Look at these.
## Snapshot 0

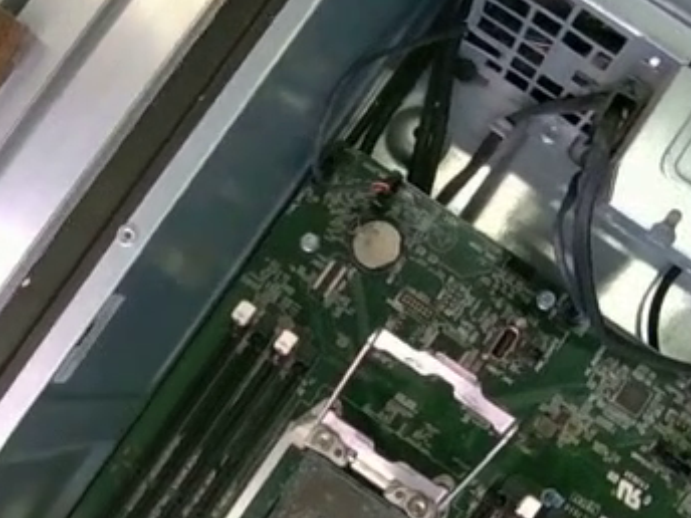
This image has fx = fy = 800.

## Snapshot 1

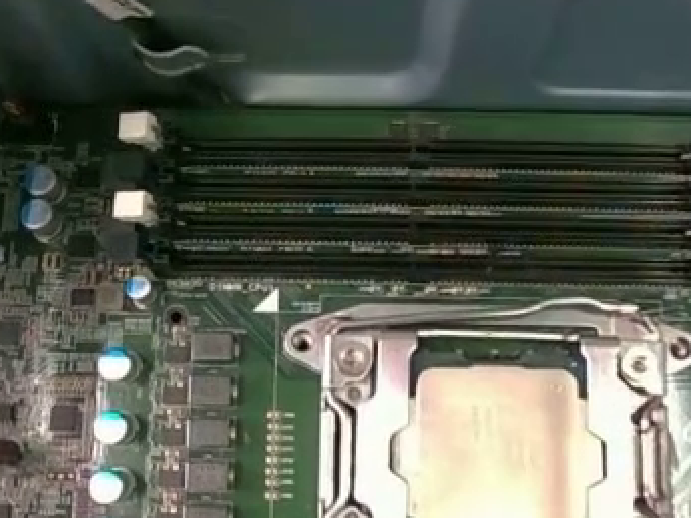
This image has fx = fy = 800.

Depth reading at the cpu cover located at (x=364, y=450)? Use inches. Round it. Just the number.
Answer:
7
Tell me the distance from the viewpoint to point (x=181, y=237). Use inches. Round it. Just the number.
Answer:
8
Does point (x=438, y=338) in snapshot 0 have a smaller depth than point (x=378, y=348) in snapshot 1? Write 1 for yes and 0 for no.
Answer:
0
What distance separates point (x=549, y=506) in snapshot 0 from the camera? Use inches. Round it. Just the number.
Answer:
12
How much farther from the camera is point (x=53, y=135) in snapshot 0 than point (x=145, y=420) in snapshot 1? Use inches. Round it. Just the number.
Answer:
7
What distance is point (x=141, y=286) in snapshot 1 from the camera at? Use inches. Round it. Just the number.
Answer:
8
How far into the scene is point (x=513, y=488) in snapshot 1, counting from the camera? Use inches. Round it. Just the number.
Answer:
7
